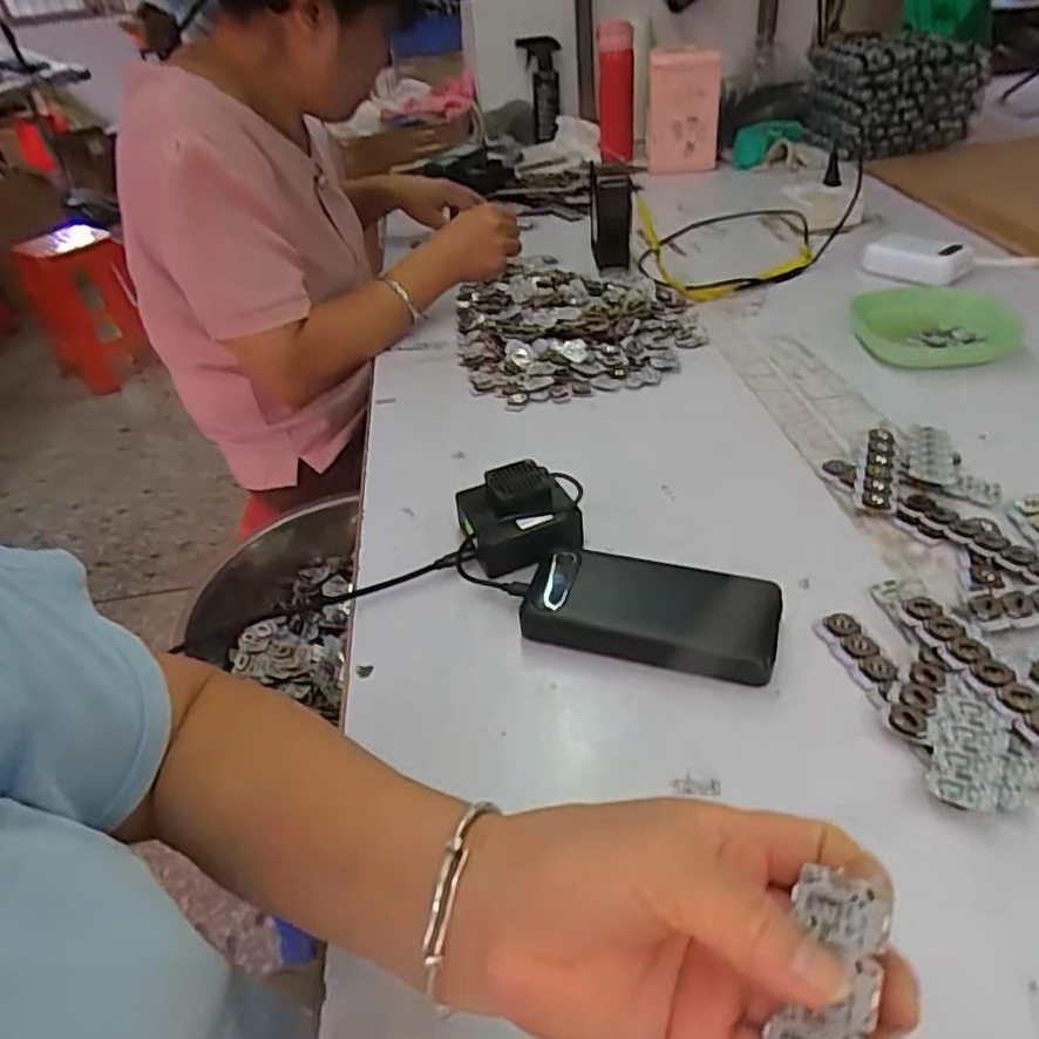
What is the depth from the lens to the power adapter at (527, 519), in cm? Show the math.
Edge pixels: (461, 531), (583, 489)
Real span parallel to the image plane ≈ 9.3 cm
Apparent span = sqrt((583 - 461)^2 + (531 - 489)^2) = 129 px
Focal length ≈ 720 px
Depth = focal length * real span / apparent span = 720 * 9.3 / 129 = 51.9 cm
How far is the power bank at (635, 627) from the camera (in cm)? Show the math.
Edge pixels: (527, 589), (779, 639)
Real span parallel to the image plane ≈ 16.5 cm
Apparent span = sqrt((779 - 527)^2 + (639 - 589)^2) = 257 px
Depth = focal length * real span / apparent span = 720 * 16.5 / 257 = 46.2 cm
